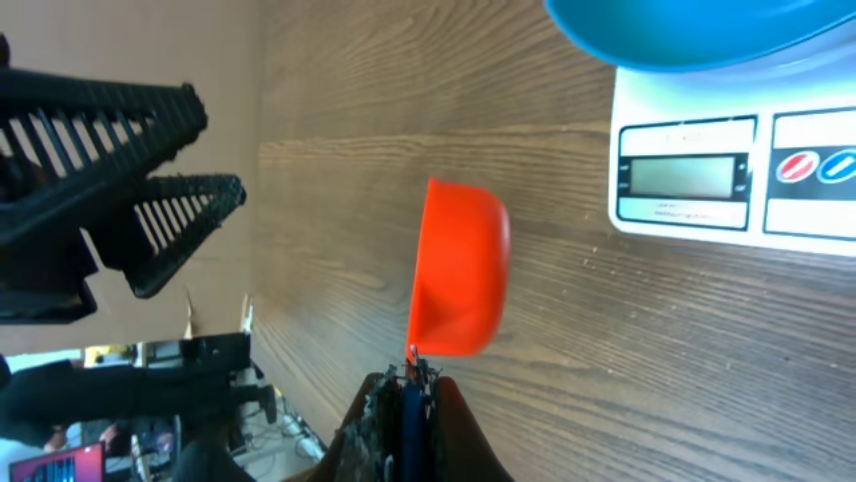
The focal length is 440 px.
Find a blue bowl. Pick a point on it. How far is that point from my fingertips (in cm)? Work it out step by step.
Where the fingertips would meet: pixel (423, 398), depth ≈ 9.5 cm
Blue bowl: pixel (656, 35), depth ≈ 20.7 cm
Forward = object depth - fingertip depth = 20.7 - 9.5 = 11.2 cm
Right of the fingertips ≈ 11.2 cm
Down from the fingertips ≈ -13.3 cm
Distance = sqrt(forward^2 + right^2 + down^2) = sqrt(11.2^2 + 11.2^2 + (-13.3)^2) = 20.7 cm
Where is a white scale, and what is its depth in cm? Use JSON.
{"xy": [732, 146], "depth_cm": 21.2}
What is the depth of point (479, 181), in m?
0.371
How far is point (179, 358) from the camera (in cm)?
317.1
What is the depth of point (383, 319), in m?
0.486
